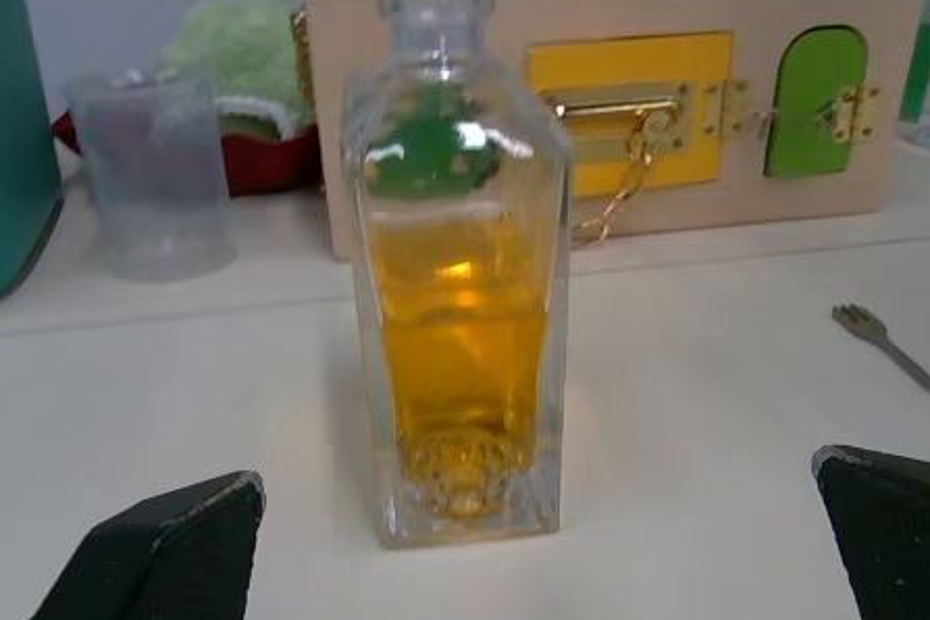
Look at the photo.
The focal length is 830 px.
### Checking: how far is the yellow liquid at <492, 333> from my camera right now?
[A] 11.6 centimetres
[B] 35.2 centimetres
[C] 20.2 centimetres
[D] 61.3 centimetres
C

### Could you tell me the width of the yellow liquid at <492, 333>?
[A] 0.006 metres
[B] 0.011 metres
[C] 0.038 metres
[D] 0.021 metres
C

